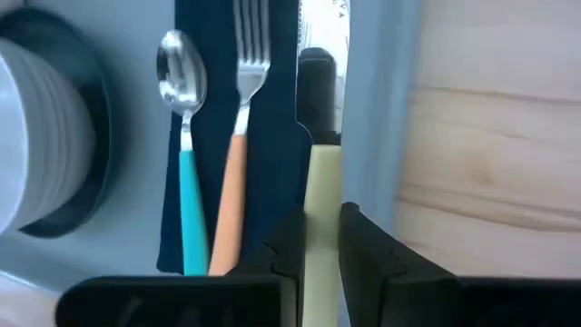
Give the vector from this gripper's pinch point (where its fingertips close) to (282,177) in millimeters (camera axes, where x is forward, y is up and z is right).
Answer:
(89, 10, -16)

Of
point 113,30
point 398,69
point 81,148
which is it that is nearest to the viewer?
point 398,69

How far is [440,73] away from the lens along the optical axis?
17.0 centimetres

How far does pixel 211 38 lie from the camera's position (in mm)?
211

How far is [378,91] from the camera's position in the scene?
6.61 inches

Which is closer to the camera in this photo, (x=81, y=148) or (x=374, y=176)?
(x=374, y=176)

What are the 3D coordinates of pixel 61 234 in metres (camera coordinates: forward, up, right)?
(0.255, -0.061, -0.201)

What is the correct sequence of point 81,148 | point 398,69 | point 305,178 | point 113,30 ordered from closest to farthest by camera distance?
point 398,69 → point 305,178 → point 81,148 → point 113,30

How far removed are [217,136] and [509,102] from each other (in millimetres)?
183

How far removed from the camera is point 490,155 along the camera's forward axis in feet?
0.54

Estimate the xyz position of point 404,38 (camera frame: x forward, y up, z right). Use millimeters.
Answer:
(161, 69, 62)

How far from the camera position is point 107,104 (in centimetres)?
23.3

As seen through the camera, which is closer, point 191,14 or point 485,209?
point 485,209

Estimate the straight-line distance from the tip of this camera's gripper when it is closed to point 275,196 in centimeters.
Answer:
9.4

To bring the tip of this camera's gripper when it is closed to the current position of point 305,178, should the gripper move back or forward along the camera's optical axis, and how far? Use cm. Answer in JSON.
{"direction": "forward", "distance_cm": 8.4}

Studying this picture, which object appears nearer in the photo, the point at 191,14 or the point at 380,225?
the point at 380,225

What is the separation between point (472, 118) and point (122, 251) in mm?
298

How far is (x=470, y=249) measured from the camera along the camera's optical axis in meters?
0.17

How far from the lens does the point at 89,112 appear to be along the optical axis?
0.23m

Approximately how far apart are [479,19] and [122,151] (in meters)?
0.28

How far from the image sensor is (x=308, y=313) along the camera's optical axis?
0.11 m

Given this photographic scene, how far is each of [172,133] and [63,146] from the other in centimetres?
7.4

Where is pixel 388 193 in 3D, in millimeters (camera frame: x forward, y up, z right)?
(164, -16, 54)

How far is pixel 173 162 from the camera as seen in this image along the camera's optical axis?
0.23m

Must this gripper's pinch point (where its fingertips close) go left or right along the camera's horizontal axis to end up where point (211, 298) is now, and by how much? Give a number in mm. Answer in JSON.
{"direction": "left", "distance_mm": 20}

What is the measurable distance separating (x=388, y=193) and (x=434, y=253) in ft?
0.17

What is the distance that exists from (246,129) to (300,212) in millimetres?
119
